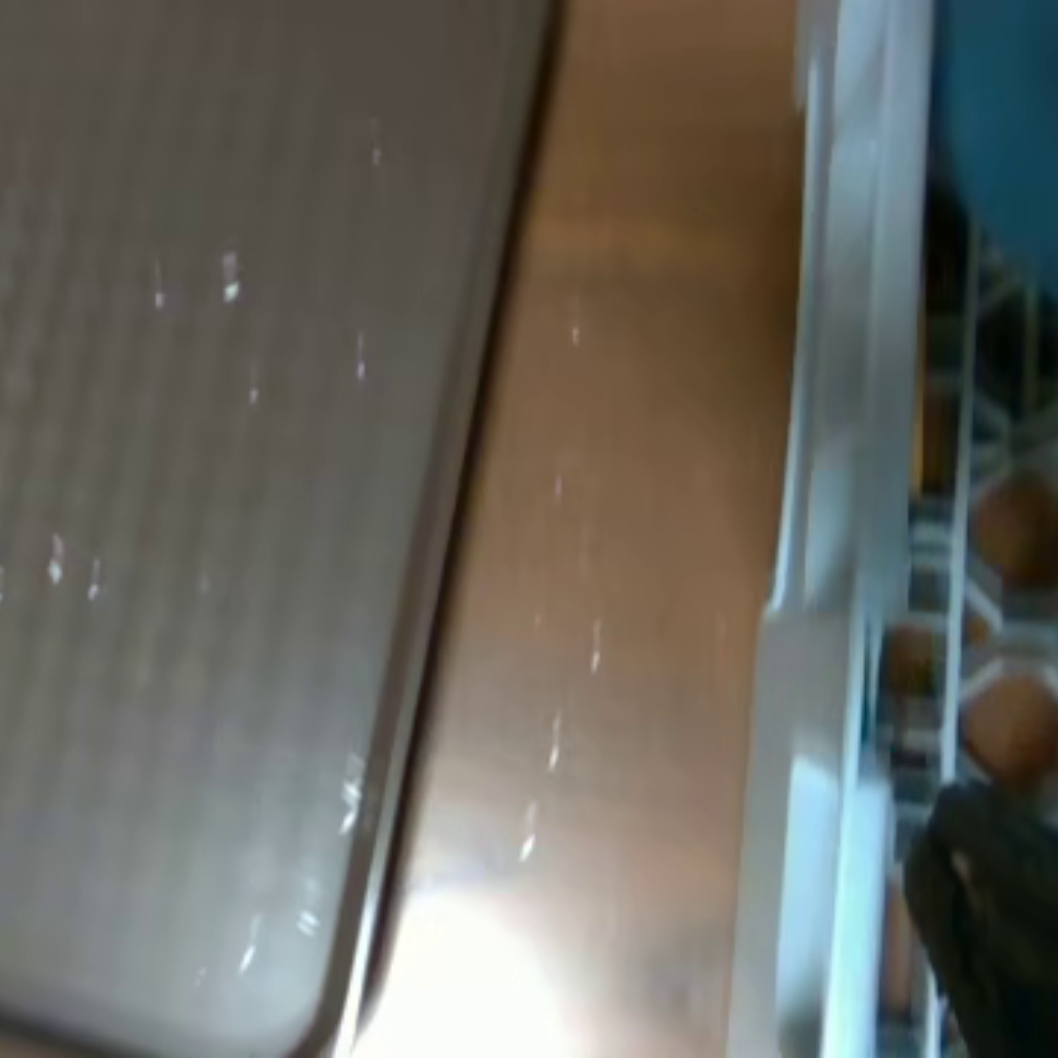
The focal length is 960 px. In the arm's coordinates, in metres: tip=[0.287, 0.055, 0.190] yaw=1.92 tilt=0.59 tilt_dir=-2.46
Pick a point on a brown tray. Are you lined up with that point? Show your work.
Brown tray: pixel (48, 524)
Where the gripper would land: (573, 722)
Offset right in the picture ~ -0.178 m
Offset up in the picture ~ 0.064 m
Picture right, in the arm's axes = (cos(yaw), sin(yaw)) = (cos(1.92), sin(1.92)) = (-0.342, 0.940)
Picture up, in the arm's axes = (-sin(yaw), cos(yaw)) = (-0.940, -0.342)
Move = offset right * picture right + offset up * picture up = -0.178 * (-0.342, 0.940) + 0.064 * (-0.940, -0.342) = (0.001, -0.189) m
Goal = tip + move = (0.287, 0.055) + (0.001, -0.189) = (0.288, -0.134) m
Length of the move = sqrt(0.001**2 + (-0.189)**2) = 0.189 m
Lined up (within 0.02 m)? 0.189 >= 0.02, so no
